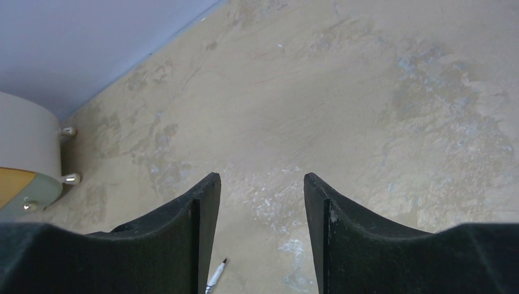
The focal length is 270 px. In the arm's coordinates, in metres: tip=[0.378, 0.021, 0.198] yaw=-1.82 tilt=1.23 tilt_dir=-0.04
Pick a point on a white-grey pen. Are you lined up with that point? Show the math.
White-grey pen: pixel (215, 277)
Spot straight below the gripper: (343, 202)
Error right in the picture ≈ -0.180 m
Error up in the picture ≈ -0.093 m
Picture right, in the arm's axes = (cos(yaw), sin(yaw)) = (cos(-1.82), sin(-1.82)) = (-0.247, -0.969)
Picture up, in the arm's axes = (-sin(yaw), cos(yaw)) = (0.969, -0.247)
Move = error right * picture right + error up * picture up = -0.180 * (-0.247, -0.969) + (-0.093) * (0.969, -0.247) = (-0.046, 0.197) m
Target = tip + move = (0.378, 0.021) + (-0.046, 0.197) = (0.332, 0.218) m
Length of the move = sqrt((-0.046)^2 + 0.197^2) = 0.202 m
Lined up (within 0.02 m)? 0.202 >= 0.02, so no
